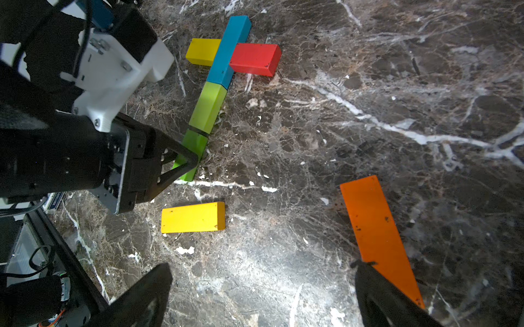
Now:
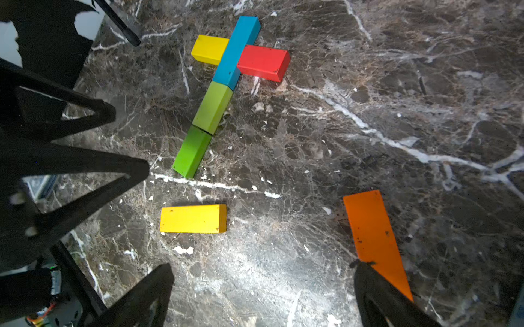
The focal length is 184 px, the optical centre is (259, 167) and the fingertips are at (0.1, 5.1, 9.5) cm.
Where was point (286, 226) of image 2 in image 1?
[284, 220]
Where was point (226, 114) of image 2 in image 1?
[222, 112]
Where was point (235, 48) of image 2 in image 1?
[227, 47]
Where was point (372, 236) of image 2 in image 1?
[371, 223]
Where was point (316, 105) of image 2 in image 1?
[309, 96]
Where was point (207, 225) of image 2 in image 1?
[205, 223]
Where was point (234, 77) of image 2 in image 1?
[227, 76]
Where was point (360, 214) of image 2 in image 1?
[358, 201]
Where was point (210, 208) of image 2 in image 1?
[208, 206]
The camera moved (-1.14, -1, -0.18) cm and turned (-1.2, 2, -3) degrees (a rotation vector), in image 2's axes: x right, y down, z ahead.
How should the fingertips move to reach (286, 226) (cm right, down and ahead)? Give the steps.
Match in image 1: (284, 220)
Lens distortion: small
Corrected for the turn = (284, 220) rotated by (1.2, -2, 3) degrees = (275, 217)
Disparity in x = 275 − 286 = -11 px
Pixels from centre = 275 − 259 = 16 px
Depth = (focal length × move right − pixels from centre × move ahead) / disparity = (184 × (-1.14) − 16 × (-0.18)) / (-11) = (-209.76 − (-2.88)) / (-11) = -206.88 / (-11) = 18.8 cm
Right of the camera ≈ 2.8 cm
Down from the camera ≈ 5.6 cm
Offset = (right, down, depth) − fingertips = (2.8, 5.6, 18.8) − (0.1, 5.1, 9.5) = (2.7, 0.5, 9.3) cm
Between the fingers? no
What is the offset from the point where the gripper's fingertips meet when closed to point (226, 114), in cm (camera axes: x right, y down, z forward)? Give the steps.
Match in image 1: (222, 112)
Lens distortion: small
Corrected for the turn = (222, 112) rotated by (1.2, -2, 3) degrees = (218, 105)
Disparity in y = 105 − 114 = -9 px, too small to triangulate
Depth ≈ 24.6 cm
Right of the camera ≈ -4.3 cm
Down from the camera ≈ -6.7 cm
Offset = (right, down, depth) − fingertips = (-4.3, -6.7, 24.6) − (0.1, 5.1, 9.5) = (-4.4, -11.8, 15.1) cm
Between the fingers? no
